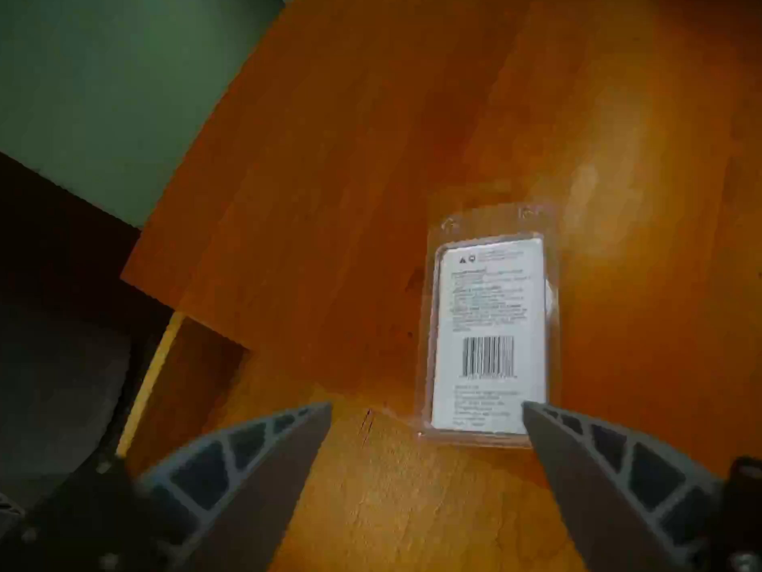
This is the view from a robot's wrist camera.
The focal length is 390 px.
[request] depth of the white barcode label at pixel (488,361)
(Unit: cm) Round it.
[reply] 19 centimetres
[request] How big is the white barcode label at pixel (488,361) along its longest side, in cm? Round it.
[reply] 10 centimetres
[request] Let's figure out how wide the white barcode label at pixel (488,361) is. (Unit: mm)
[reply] 56 millimetres
